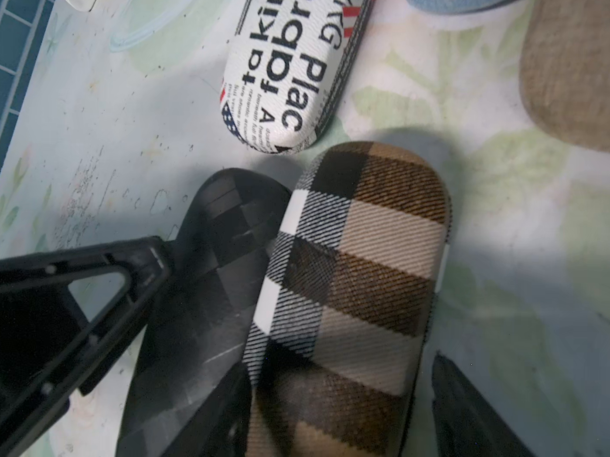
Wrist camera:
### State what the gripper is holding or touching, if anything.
No clear grip; its fingers are around the plaid case

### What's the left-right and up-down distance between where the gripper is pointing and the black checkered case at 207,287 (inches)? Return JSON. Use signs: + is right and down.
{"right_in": -2.2, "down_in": -0.1}

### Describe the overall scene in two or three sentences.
Several rounded, elongated cases lie on a pale surface with a faded leafy pattern. One has a brown, black and white plaid covering, another is dark and checkered, and one near the top is white with printed text. Black gripper parts reach in from the left and bottom edges.

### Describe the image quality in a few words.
Dim and slightly soft, with muted colors

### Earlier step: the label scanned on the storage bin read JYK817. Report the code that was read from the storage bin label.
JYK817

